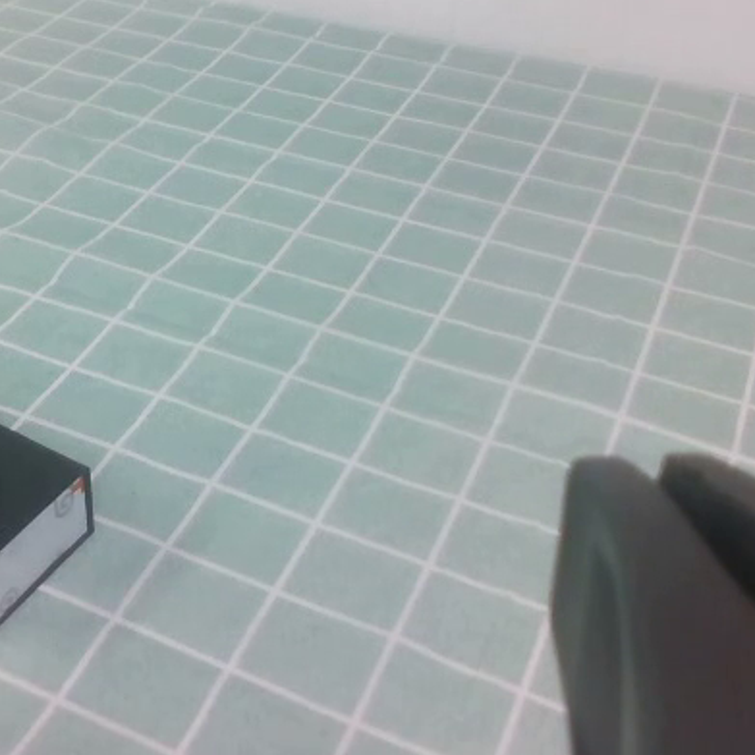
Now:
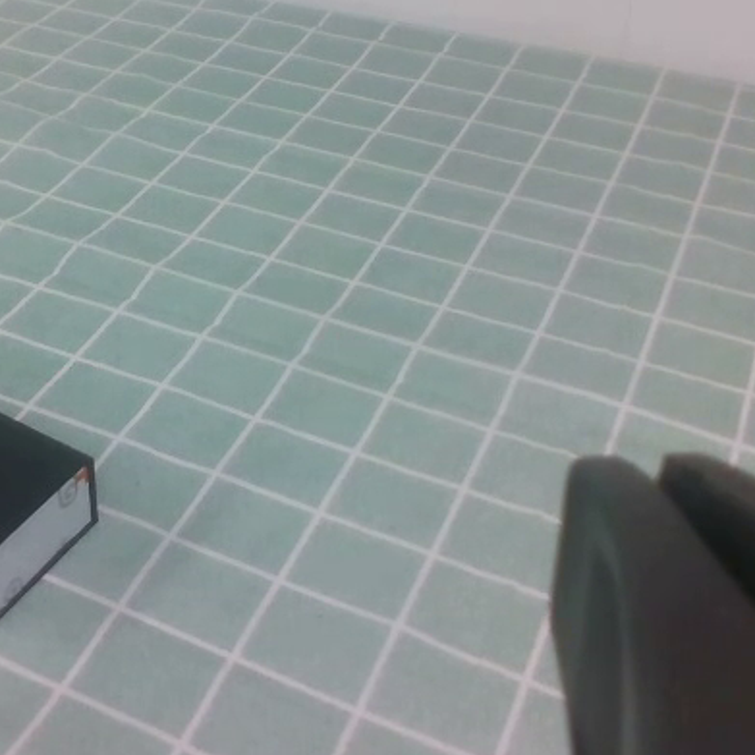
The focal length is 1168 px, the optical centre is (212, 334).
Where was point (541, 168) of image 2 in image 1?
[538, 178]
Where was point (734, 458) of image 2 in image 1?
[733, 462]
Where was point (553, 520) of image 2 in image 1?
[550, 531]
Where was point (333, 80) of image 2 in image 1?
[330, 89]
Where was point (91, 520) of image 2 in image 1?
[87, 530]
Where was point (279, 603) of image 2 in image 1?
[275, 614]
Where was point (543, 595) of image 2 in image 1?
[540, 606]
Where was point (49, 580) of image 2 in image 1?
[45, 590]
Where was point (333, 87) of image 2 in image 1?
[330, 97]
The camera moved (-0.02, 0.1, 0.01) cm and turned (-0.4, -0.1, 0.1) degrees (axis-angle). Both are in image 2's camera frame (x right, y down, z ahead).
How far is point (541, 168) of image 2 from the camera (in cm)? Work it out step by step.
Same point in image 1: (538, 178)
Lens distortion: small
With the camera's turn undone = (538, 178) rotated by (0.4, 0.1, -0.1) degrees = (540, 169)
Shift in x = 540 - 541 = -1 px, too small to triangulate
Depth ≈ 70.1 cm
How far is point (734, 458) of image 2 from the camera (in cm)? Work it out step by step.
Same point in image 1: (733, 462)
Lens distortion: small
With the camera's turn undone = (733, 462) rotated by (0.4, 0.1, -0.1) degrees = (735, 453)
Shift in y = 453 - 458 = -5 px, too small to triangulate
Depth ≈ 50.8 cm
